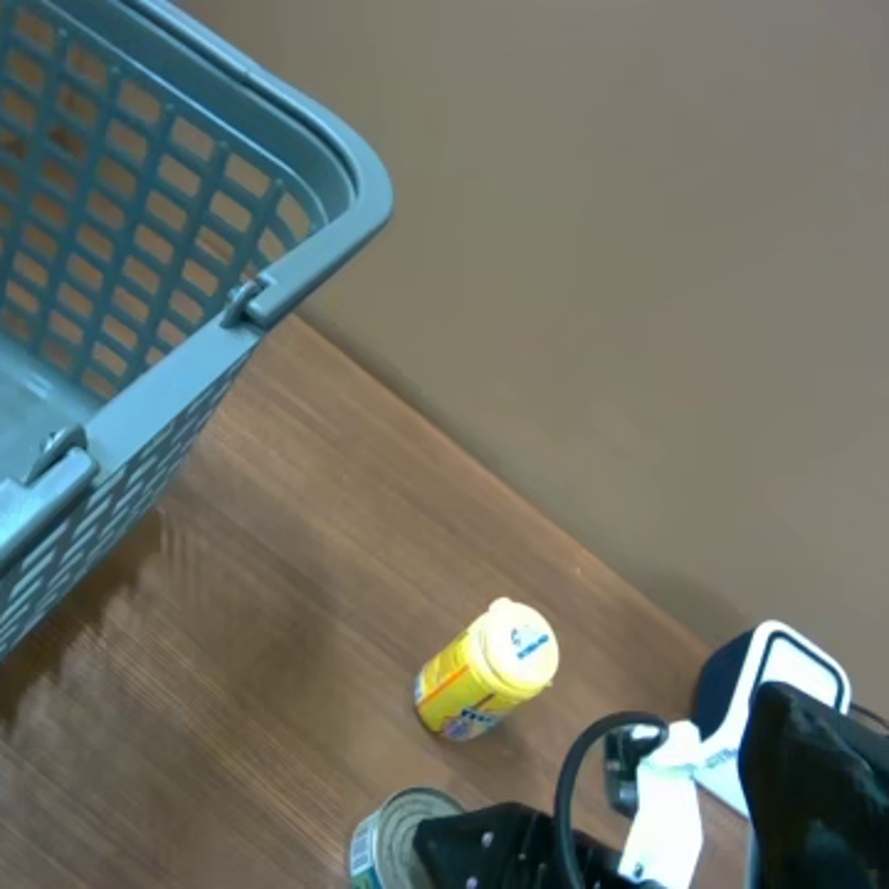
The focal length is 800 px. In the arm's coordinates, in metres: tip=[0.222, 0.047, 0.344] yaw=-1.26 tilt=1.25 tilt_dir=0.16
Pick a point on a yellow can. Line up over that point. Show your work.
Yellow can: at (495, 667)
Going straight down, the gripper lands: below the image
Error right in the image ≈ 0.223 m
Error up in the image ≈ 0.192 m
Image right, in the arm's axes = (cos(yaw), sin(yaw)) = (cos(-1.26), sin(-1.26)) = (0.306, -0.952)
Image up, in the arm's axes = (-sin(yaw), cos(yaw)) = (0.952, 0.306)
Move = error right × image right + error up × image up = 0.223 × (0.306, -0.952) + 0.192 × (0.952, 0.306) = (0.251, -0.154) m
New position = tip + move = (0.222, 0.047) + (0.251, -0.154) = (0.473, -0.107) m
Length of the move = √(0.251² + (-0.154)²) = 0.294 m
Lined up already (within 0.02 m)? 0.294 ≥ 0.02, so no
